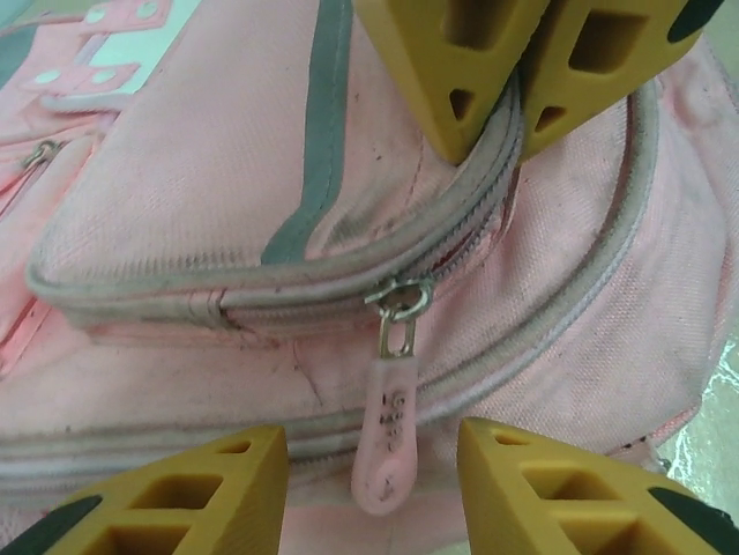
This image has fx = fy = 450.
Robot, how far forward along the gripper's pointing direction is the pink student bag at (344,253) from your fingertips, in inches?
0.4 inches
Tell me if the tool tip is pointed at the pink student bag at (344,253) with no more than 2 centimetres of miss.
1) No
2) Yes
1) No
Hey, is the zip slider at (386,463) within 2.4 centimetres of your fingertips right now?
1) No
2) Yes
2) Yes
